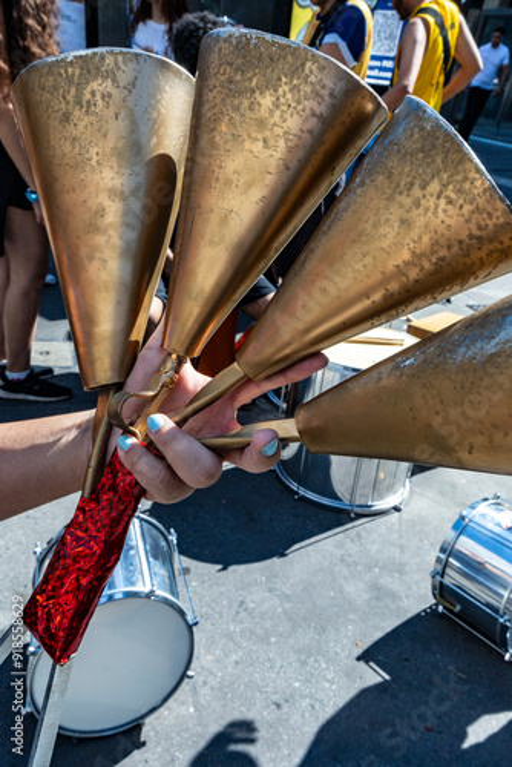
Q: What's the range from the camera to the large cone-shaped bell at (108, 187) (inches)? Just the number.
A: 20.0
Q: Not the length, the width: how wide is the small snare drum at (124, 640) (inches)? Just the number.
A: 11.8
Q: Can you estimate how long the large cone-shaped bell at (108, 187) is (inches)? Just the number.
A: 9.4
Q: Could you tell me the width of the large cone-shaped bell at (108, 187) (inches)? Just the number.
A: 4.0
Q: Depth of the small snare drum at (124, 640) from the viewer (inches)? Just the number.
A: 37.5
